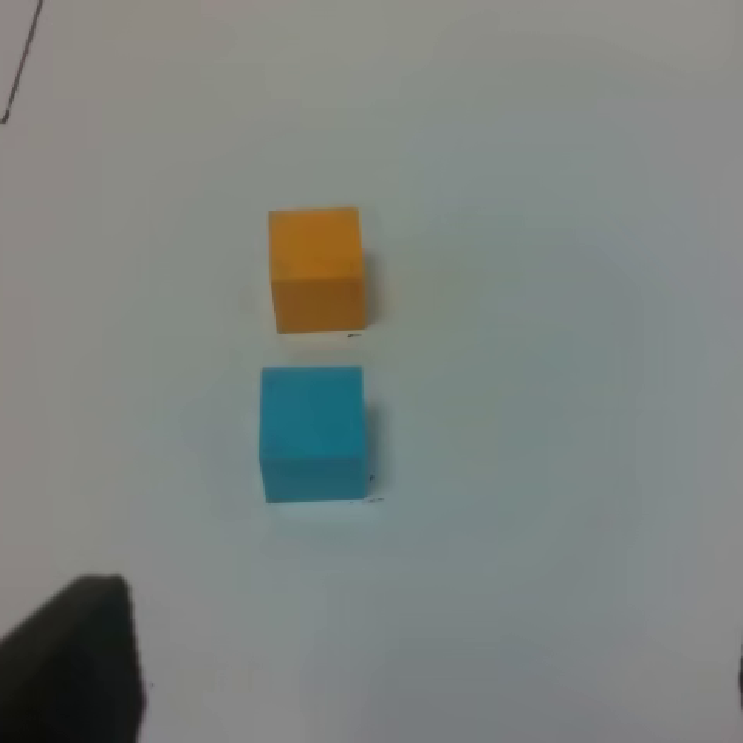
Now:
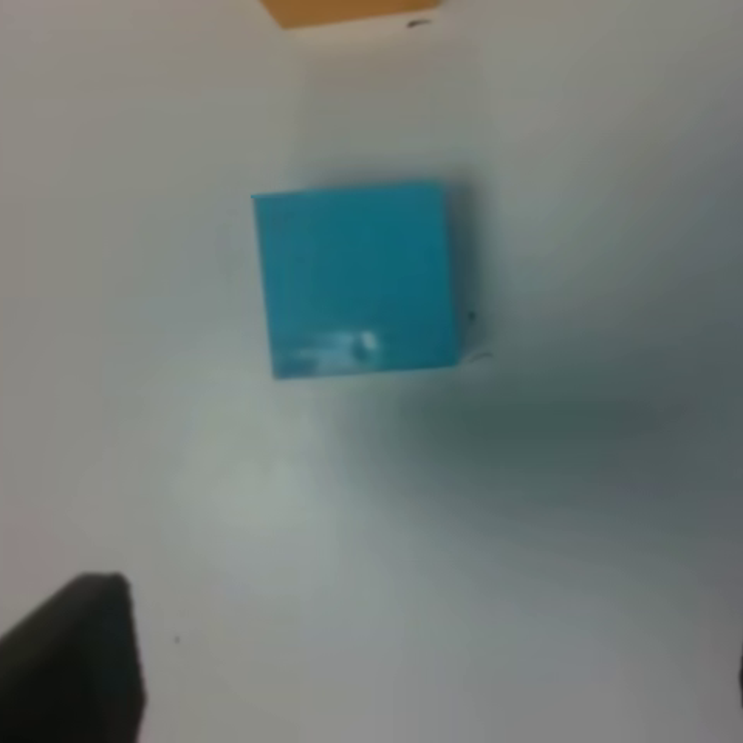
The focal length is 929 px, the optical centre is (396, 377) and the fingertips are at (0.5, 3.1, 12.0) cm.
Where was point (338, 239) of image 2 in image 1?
[305, 391]
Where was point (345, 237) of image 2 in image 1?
[309, 390]
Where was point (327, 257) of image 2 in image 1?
[299, 399]
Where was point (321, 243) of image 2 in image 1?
[296, 393]
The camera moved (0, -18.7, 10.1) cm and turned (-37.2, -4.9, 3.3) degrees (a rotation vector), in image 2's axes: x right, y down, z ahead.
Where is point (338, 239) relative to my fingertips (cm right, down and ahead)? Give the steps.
Match in image 1: (305, 391)
Lens distortion: small
Without the rotation = (305, 391) rotated by (37.2, 4.9, -3.3) degrees = (356, -300)
Shift in y = -300 - 239 = -539 px
Pixels from centre = -300 - 377 = -677 px
Depth = (focal length * move down - pixels from centre * move ahead) / shift = (929 * (-18.7) - (-677) * 10.1) / (-539) = (-17372.3 - (-6837.7)) / (-539) = -10534.6 / (-539) = 19.5 cm
Right of the camera = (x - centre x) * depth / focal length = (338 - 396) * 19.5 / 929 = -1.2 cm
Down from the camera = (y - centre y) * depth / focal length = (239 - 377) * 19.5 / 929 = -2.9 cm
Offset = (right, down, depth) - fingertips = (-1.2, -2.9, 19.5) - (0.5, 3.1, 12.0) = (-1.7, -6.0, 7.5) cm
Between the fingers? no
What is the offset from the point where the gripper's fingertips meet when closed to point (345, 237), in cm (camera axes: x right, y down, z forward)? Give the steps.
Match in image 1: (309, 390)
Lens distortion: small
Without the rotation = (309, 390) rotated by (37.2, 4.9, -3.3) degrees = (361, -302)
Shift in y = -302 - 237 = -539 px
Pixels from centre = -302 - 377 = -679 px
Depth = (focal length * move down - pixels from centre * move ahead) / shift = (929 * (-18.7) - (-679) * 10.1) / (-539) = (-17372.3 - (-6857.9)) / (-539) = -10514.4 / (-539) = 19.5 cm
Right of the camera = (x - centre x) * depth / focal length = (345 - 396) * 19.5 / 929 = -1.1 cm
Down from the camera = (y - centre y) * depth / focal length = (237 - 377) * 19.5 / 929 = -2.9 cm
Offset = (right, down, depth) - fingertips = (-1.1, -2.9, 19.5) - (0.5, 3.1, 12.0) = (-1.6, -6.0, 7.5) cm
Between the fingers? no
